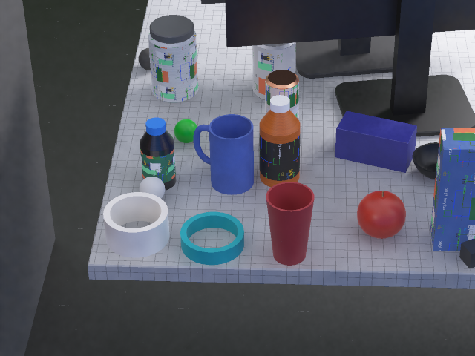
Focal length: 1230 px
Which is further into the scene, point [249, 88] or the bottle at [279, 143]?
point [249, 88]

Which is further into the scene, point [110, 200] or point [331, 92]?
point [331, 92]

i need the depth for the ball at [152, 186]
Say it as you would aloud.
six feet

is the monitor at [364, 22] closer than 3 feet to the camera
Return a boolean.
false

